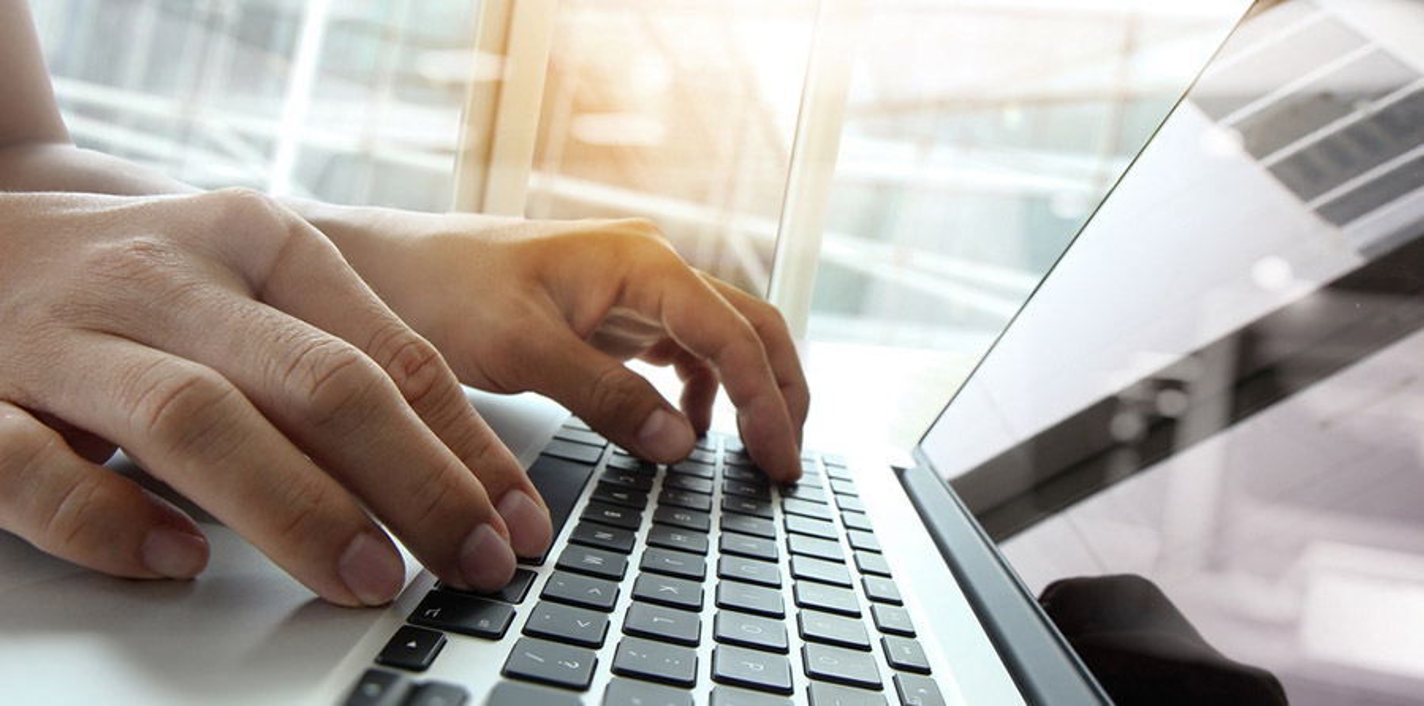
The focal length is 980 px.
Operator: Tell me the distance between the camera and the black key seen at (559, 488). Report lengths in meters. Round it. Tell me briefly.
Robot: Its depth is about 0.41 metres.
